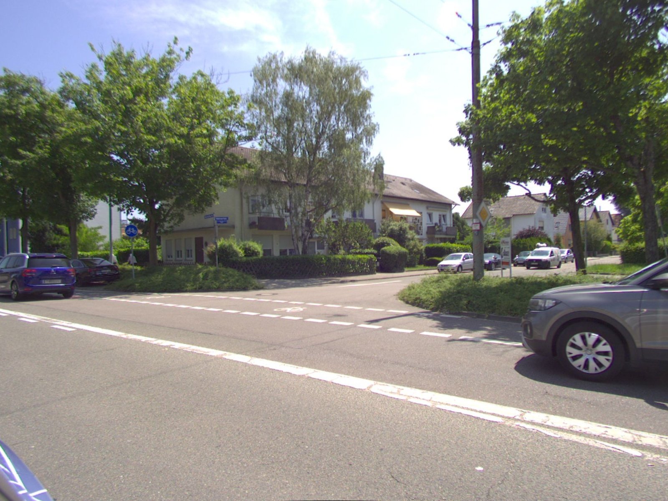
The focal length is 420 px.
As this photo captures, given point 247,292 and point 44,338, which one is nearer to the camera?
point 44,338

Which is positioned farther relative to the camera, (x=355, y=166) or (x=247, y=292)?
(x=355, y=166)

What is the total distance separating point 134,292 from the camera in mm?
18526

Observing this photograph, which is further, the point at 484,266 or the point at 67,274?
the point at 484,266

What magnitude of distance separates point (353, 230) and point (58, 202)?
20254 millimetres

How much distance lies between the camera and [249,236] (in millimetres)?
29246

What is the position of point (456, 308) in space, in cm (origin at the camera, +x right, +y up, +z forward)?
(307, -141, 1046)

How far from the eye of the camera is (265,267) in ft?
77.5

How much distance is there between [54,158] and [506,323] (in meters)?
27.8

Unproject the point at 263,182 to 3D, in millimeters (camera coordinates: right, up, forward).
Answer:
(-4192, 3938, 24769)

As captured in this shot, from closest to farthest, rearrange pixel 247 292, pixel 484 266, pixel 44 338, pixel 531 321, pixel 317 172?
1. pixel 44 338
2. pixel 531 321
3. pixel 247 292
4. pixel 317 172
5. pixel 484 266

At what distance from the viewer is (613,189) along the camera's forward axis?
55.0 ft

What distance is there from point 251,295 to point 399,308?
255 inches

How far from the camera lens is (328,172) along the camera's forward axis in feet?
72.9

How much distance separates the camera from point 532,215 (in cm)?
6414

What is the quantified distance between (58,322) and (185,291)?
8779 mm

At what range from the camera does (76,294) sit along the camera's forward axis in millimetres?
14822

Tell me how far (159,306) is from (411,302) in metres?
7.53

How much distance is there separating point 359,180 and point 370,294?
8.47 metres

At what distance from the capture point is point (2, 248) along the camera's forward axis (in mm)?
51039

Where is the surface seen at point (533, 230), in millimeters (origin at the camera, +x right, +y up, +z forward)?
(30726, 3047, 64013)

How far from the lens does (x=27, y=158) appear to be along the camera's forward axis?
78.3 feet

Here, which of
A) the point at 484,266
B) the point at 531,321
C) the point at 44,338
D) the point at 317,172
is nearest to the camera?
the point at 44,338
